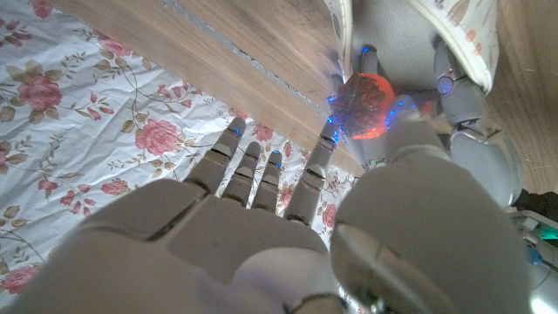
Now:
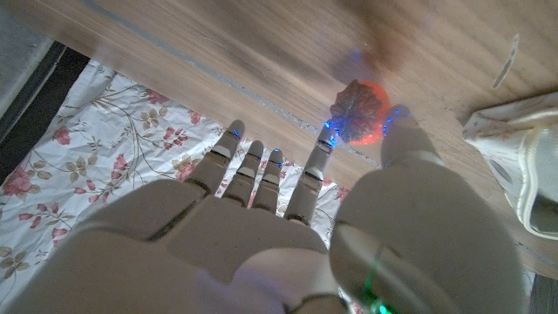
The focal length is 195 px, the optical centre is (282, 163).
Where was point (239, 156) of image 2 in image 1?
[124, 74]
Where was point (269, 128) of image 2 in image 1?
[141, 20]
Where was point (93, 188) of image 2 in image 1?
out of view
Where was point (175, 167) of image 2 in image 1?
[14, 78]
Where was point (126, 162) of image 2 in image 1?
out of view
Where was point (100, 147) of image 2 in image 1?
out of view
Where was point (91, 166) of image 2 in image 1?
out of view
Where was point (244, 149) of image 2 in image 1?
[131, 66]
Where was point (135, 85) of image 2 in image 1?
out of view
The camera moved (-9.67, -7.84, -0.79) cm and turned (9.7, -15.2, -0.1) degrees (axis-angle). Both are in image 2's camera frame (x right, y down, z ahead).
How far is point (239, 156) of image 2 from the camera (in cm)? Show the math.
In image 1: (124, 74)
Lens distortion: small, but non-square pixels can throw off triangulation
Depth by eye ≈ 51.6 cm
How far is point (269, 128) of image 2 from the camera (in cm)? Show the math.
In image 1: (141, 20)
Lens distortion: small, but non-square pixels can throw off triangulation
Depth by eye ≈ 36.7 cm
